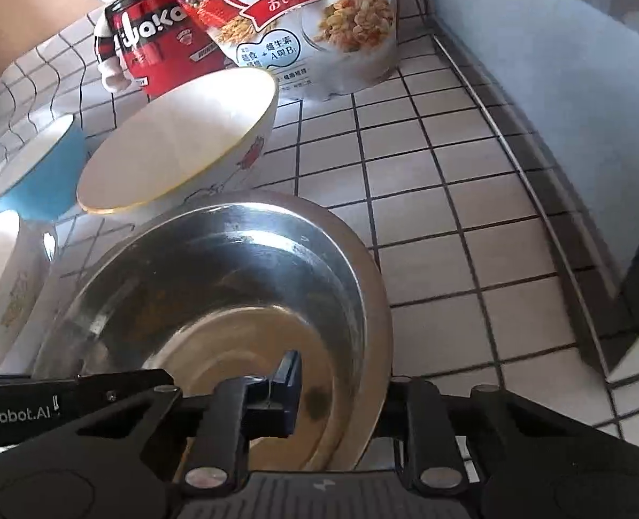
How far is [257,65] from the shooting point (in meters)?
0.312

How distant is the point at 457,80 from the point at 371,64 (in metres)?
0.078

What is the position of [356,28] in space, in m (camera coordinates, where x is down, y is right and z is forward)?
(-0.199, 0.031, 0.301)

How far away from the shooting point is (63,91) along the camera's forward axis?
0.422 meters

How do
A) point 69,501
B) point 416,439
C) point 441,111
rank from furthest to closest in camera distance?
point 441,111 > point 416,439 > point 69,501

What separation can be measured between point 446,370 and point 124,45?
1.217 feet

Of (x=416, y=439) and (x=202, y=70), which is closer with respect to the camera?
(x=416, y=439)

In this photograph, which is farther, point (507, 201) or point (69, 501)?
point (507, 201)

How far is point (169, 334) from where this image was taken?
0.158 metres

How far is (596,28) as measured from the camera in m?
0.106

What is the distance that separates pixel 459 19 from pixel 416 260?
20.7cm

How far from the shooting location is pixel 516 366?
15.3 cm

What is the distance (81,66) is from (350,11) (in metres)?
0.359

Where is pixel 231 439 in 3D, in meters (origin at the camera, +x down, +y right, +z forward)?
(0.032, -0.016, 0.065)

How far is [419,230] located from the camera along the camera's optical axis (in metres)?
0.204

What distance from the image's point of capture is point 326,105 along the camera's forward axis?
326 mm

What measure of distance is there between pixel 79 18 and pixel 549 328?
565 mm

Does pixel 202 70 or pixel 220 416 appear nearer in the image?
pixel 220 416

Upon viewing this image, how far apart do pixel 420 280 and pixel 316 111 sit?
19.6 cm

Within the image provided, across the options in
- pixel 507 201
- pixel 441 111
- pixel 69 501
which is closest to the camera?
pixel 69 501

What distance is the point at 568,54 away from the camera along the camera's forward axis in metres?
0.135

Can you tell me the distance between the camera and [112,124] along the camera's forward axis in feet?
1.362

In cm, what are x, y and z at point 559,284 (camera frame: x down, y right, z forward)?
(1.2, 11.6, 16.8)
